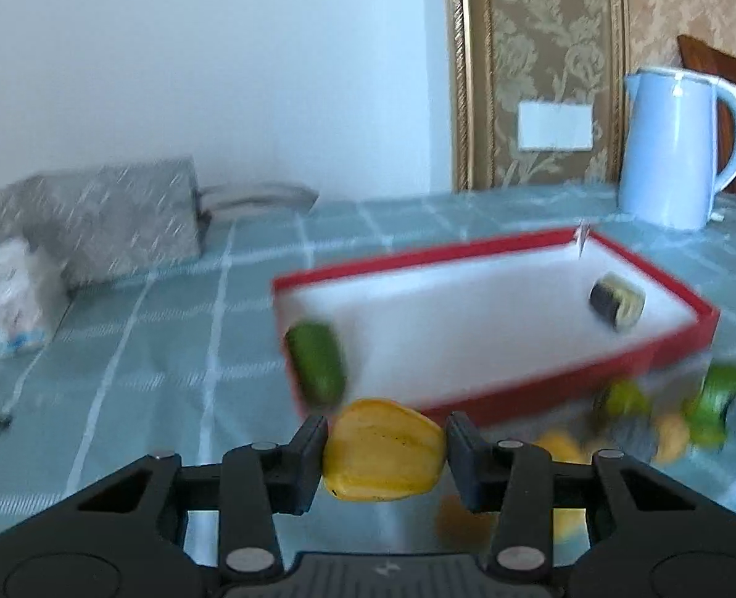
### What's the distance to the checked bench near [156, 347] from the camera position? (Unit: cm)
I'd estimate 35 centimeters.

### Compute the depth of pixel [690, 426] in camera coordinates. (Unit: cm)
About 20 centimeters.

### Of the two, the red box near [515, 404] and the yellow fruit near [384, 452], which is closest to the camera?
The yellow fruit is the nearer one.

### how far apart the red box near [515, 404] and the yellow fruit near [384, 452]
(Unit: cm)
Around 14 centimeters.

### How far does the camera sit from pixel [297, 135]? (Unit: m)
I'd say 0.78 meters.

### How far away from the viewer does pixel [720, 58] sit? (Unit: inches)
Approximately 31 inches.

